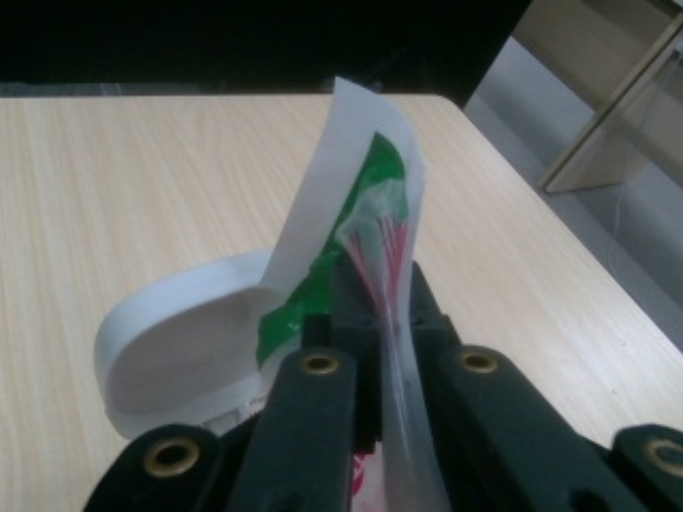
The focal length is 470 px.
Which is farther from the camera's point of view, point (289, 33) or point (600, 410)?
point (289, 33)

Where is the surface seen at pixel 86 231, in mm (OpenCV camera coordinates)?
(-179, -17, 319)

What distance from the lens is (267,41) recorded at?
74.7cm

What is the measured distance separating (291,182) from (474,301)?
0.189m

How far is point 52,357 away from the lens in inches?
10.29

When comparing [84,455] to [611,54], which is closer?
[84,455]

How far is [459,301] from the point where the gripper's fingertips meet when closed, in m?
0.292

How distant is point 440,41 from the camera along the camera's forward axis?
109.0cm

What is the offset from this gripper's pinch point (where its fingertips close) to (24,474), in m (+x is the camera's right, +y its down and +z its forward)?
(-0.163, 0.103, 0.111)

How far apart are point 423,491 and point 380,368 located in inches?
0.78

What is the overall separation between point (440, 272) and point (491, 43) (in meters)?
0.978

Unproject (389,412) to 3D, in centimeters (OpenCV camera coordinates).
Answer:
(0.8, 2.5, 7.5)

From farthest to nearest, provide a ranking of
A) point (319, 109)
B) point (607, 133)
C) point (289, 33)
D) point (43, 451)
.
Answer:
point (607, 133) > point (289, 33) > point (319, 109) > point (43, 451)

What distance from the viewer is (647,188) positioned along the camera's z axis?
1.893m

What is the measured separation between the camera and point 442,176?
490 mm

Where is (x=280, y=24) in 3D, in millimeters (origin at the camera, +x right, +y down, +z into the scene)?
(-98, -372, 739)

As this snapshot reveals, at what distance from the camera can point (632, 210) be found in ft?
5.777

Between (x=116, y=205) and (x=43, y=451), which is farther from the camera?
(x=116, y=205)

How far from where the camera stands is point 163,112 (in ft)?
1.374

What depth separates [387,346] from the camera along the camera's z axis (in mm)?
80

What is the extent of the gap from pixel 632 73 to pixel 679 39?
12.3 cm

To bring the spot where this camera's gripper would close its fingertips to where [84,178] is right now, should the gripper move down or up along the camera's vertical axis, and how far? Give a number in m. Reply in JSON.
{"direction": "up", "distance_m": 0.066}

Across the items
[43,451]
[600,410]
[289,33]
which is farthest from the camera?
[289,33]

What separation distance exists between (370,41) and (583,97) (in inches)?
34.41

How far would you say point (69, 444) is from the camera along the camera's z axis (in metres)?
0.238

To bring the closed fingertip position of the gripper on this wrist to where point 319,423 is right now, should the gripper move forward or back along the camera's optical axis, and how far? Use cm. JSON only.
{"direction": "back", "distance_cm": 5.5}
